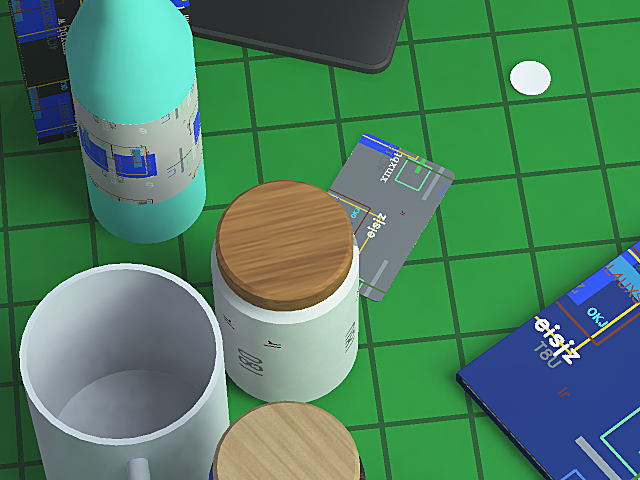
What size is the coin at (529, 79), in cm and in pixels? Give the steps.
Actual size ≈ 2.1 cm
Edge pixels: (510, 79), (550, 79)
Size in the image = 550 - 510 = 40 px
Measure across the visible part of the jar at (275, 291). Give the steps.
Actual size ≈ 6.8 cm
Edge pixels: (213, 291), (358, 291)
Size in the image = 358 - 213 = 145 px
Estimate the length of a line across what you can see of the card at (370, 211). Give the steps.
Actual size ≈ 5.4 cm
Edge pixels: (330, 187), (417, 239)
Size in the image = √((417 - 330)² + (239 - 187)²) = 101 px
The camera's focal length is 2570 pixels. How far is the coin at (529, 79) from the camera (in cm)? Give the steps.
Depth = focal length × actual size / size in the image = 2570 × 2.1 / 40 = 134.9 cm
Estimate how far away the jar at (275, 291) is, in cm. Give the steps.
Depth = focal length × actual size / size in the image = 2570 × 6.8 / 145 = 120.5 cm
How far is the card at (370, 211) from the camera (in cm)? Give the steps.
Depth = focal length × actual size / size in the image = 2570 × 5.4 / 101 = 137.4 cm
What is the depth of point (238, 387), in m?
1.27
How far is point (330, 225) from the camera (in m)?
1.19
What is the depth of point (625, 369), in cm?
126.6
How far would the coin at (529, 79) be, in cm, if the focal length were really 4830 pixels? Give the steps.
Depth = focal length × actual size / size in the image = 4830 × 2.1 / 40 = 253.6 cm
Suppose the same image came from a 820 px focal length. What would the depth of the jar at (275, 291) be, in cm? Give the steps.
Depth = focal length × actual size / size in the image = 820 × 6.8 / 145 = 38.5 cm
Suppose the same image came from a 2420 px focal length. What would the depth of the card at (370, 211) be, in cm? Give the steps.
Depth = focal length × actual size / size in the image = 2420 × 5.4 / 101 = 129.4 cm
